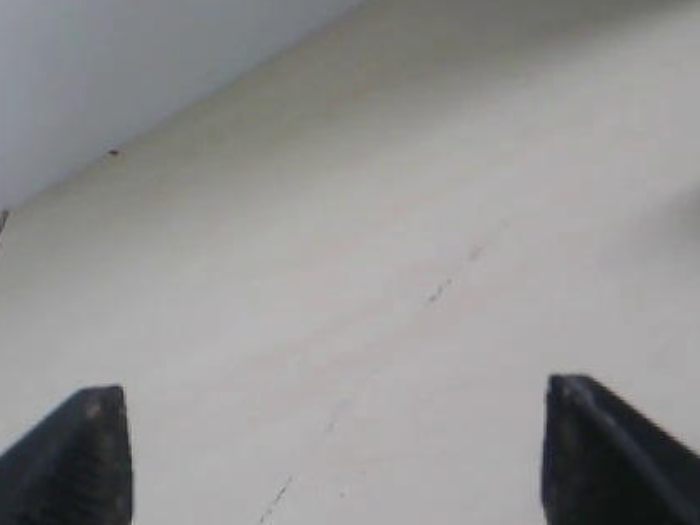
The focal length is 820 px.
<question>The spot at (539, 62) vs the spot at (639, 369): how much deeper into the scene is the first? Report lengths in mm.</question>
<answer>166 mm</answer>
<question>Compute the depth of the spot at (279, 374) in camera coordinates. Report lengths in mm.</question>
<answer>395 mm</answer>
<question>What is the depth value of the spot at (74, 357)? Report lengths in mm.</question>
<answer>501 mm</answer>
